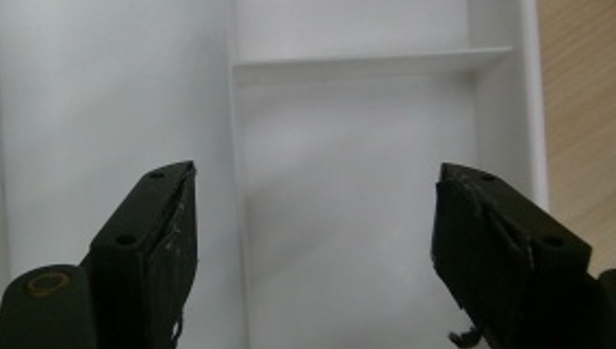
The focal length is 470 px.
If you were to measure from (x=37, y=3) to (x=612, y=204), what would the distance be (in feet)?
0.629

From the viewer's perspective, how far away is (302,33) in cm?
14.7

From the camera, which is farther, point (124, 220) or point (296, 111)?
point (296, 111)

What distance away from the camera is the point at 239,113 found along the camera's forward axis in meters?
0.142

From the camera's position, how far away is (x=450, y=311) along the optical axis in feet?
0.494

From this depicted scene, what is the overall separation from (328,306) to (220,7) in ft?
0.326

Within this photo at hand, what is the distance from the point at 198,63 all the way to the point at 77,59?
3.8cm

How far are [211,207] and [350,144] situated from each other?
47 mm

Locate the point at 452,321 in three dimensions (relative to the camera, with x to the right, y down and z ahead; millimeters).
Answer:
(45, 46, 151)

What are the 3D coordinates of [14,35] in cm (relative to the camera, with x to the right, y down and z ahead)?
(-9.2, -4.3, 14.0)

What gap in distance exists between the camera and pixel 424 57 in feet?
0.459

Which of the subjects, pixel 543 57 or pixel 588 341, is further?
pixel 543 57

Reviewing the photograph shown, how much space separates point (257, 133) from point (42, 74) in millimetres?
69

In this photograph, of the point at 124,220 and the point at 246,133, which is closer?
the point at 124,220

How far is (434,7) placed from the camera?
151 mm

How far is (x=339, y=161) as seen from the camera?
14.8cm

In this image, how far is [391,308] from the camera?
149 mm

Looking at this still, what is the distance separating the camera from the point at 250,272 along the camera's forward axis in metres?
0.146

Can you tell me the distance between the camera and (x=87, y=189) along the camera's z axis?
14.2 cm

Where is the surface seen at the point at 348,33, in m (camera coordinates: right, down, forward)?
(0.012, -0.044, 0.149)

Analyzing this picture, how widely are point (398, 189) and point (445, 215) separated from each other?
0.052 meters
